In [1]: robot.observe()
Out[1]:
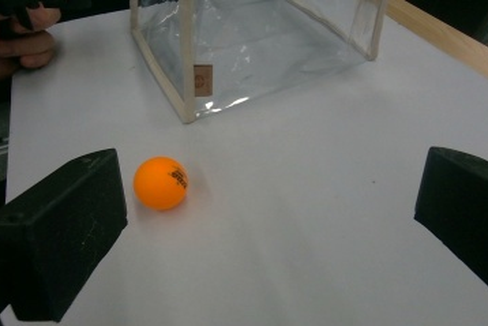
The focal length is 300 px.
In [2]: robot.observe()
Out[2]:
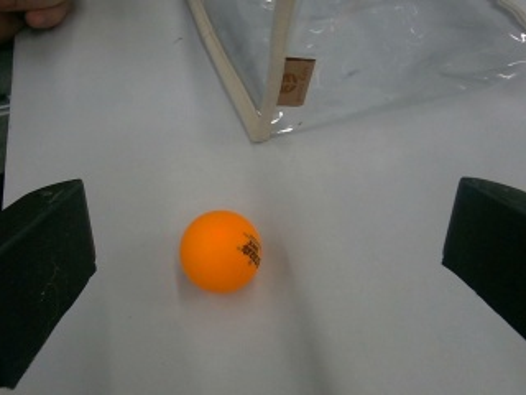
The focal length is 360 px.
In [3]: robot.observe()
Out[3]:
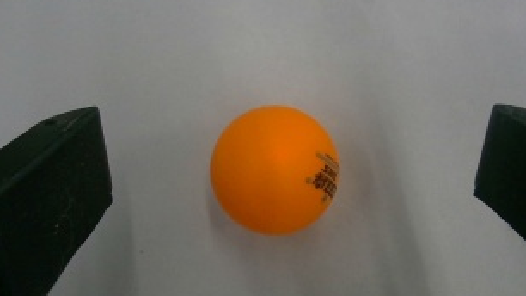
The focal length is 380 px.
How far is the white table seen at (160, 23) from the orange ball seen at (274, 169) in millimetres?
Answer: 90 mm
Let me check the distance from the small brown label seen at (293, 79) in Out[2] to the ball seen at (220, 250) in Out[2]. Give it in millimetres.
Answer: 107 mm
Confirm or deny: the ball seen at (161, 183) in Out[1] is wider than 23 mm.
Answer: yep
